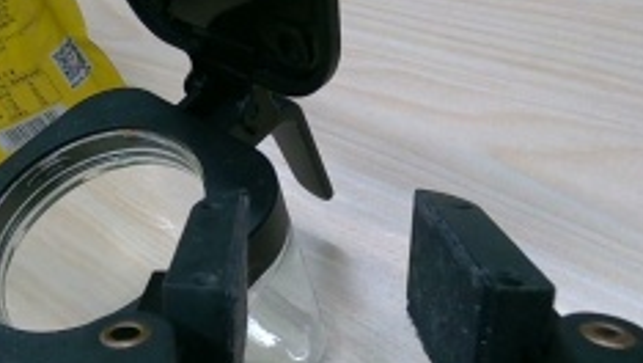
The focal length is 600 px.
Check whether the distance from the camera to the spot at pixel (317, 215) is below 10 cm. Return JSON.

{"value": false}

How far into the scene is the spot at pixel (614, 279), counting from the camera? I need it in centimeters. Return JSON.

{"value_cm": 19.3}

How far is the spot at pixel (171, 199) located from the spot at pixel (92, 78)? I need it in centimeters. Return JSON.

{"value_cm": 7.0}

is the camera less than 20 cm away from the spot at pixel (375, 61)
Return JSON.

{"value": false}

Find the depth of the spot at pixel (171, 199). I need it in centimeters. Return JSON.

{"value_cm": 24.4}

